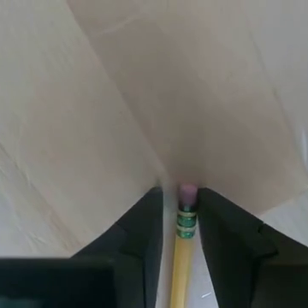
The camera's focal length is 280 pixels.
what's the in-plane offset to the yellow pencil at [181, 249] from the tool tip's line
Left by 0 millimeters, then down by 19 millimeters.
